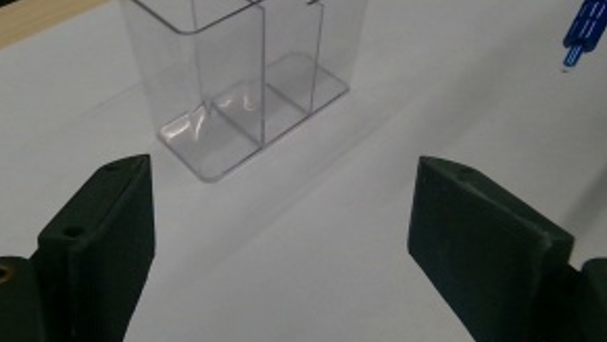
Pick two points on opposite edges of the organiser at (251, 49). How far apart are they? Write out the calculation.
Physical size ≈ 13.2 cm
Edge pixels: (143, 80), (361, 23)
Size in the image = √((361 - 143)² + (80 - 23)²) = 225 px
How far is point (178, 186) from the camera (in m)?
0.268
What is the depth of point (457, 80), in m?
0.318
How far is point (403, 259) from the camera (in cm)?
23.5
